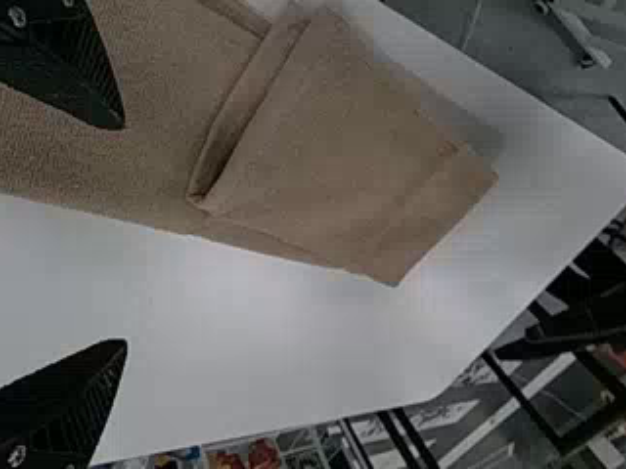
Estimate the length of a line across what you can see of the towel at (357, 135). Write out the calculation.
Real size ~ 17.8 cm
Edges: (275, 239), (406, 76)
Size in pixels = sqrt((406 - 275)**2 + (239 - 76)**2) = 209 px
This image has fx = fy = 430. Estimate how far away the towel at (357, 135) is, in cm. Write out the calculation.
Depth = focal length * real size / size in pixels = 430 * 17.8 / 209 = 36.6 cm
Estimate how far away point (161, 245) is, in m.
0.36
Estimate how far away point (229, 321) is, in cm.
46.1
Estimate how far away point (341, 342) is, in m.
0.59
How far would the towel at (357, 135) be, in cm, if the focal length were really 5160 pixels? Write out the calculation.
Depth = focal length * real size / size in pixels = 5160 * 17.8 / 209 = 439.5 cm
